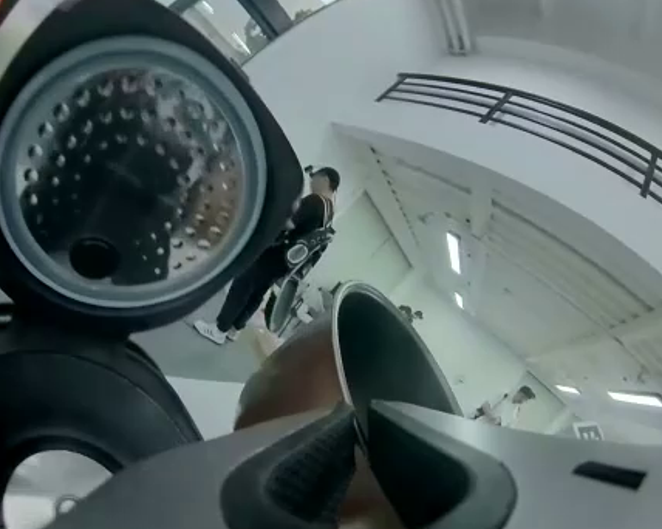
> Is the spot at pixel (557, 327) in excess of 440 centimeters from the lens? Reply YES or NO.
NO.
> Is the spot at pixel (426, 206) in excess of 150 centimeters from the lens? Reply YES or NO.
YES.
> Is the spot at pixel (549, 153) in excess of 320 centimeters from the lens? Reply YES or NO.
NO.
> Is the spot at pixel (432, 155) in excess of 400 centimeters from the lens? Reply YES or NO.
NO.
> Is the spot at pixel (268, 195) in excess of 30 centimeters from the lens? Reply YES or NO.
NO.
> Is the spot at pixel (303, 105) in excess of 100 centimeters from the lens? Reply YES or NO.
YES.
